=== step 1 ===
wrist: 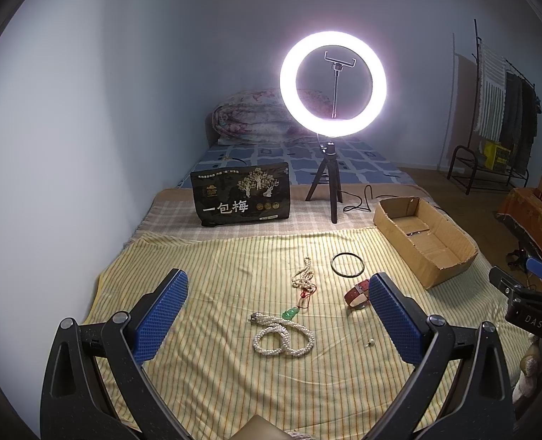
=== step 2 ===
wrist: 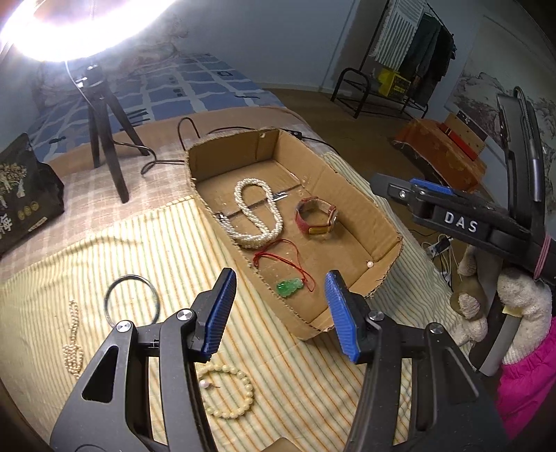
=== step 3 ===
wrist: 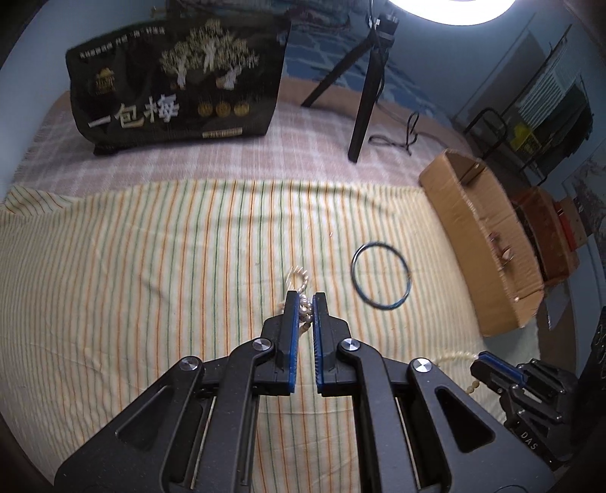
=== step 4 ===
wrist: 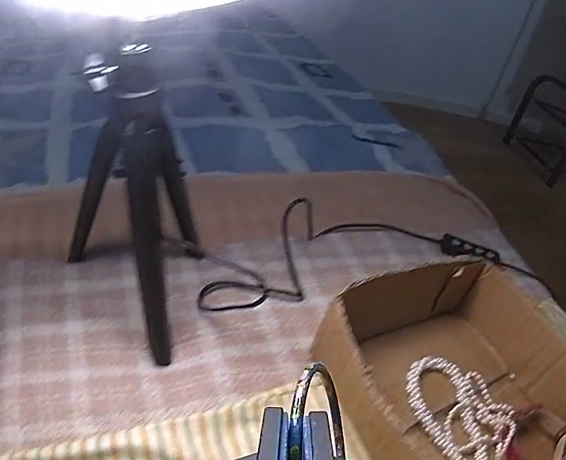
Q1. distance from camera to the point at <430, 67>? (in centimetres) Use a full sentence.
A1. Seen from the camera, the point at <430, 67> lies at a depth of 179.3 centimetres.

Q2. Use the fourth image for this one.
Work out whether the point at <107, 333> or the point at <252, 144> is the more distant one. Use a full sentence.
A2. Seen from the camera, of the point at <107, 333> and the point at <252, 144> the further one is the point at <252, 144>.

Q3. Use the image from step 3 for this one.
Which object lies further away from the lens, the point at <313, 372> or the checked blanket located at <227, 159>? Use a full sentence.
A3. Ranking the point at <313, 372> and the checked blanket located at <227, 159> by depth, the farther comes out as the checked blanket located at <227, 159>.

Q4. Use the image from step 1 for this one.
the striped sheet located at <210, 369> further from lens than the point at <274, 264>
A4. no

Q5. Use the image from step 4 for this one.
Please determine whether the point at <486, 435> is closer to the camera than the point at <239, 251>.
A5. yes

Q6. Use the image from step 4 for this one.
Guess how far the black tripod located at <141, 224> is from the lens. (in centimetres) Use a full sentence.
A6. The z-distance from the camera to the black tripod located at <141, 224> is 27.0 centimetres.

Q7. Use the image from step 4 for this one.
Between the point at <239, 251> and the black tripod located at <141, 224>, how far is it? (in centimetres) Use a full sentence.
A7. The distance separating the black tripod located at <141, 224> and the point at <239, 251> is roughly 13.9 centimetres.

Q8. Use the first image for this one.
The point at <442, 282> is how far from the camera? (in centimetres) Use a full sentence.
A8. The distance between the lens and the point at <442, 282> is 34.2 centimetres.

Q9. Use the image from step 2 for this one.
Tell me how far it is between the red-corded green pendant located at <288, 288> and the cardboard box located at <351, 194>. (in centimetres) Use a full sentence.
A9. The segment joining the red-corded green pendant located at <288, 288> and the cardboard box located at <351, 194> has a length of 14.9 centimetres.

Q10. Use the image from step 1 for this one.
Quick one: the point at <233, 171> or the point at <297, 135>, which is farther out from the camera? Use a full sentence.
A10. Of the two, the point at <297, 135> and the point at <233, 171>, the farther is the point at <297, 135>.

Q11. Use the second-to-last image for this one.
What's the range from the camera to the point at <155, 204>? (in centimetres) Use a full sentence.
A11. The point at <155, 204> has a depth from the camera of 18.4 centimetres.

